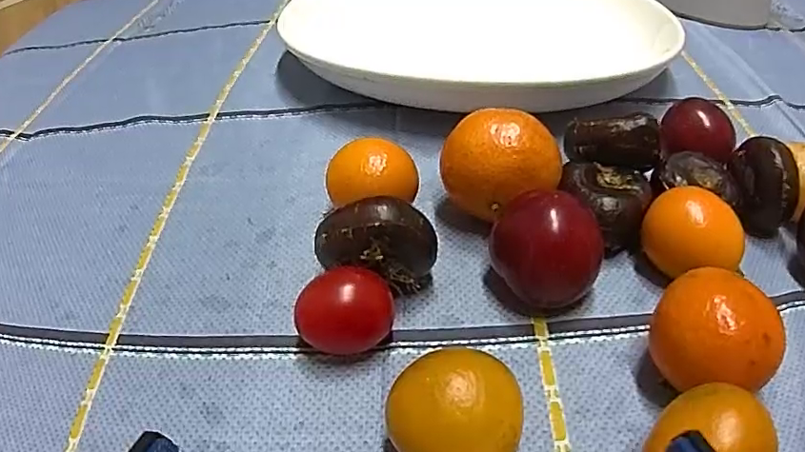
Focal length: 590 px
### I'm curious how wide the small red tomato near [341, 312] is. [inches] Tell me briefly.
1.2 inches wide.

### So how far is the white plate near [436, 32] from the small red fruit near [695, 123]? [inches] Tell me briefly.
Straight line: 8.1 inches.

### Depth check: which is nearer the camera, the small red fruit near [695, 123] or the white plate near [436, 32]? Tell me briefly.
The small red fruit is in front.

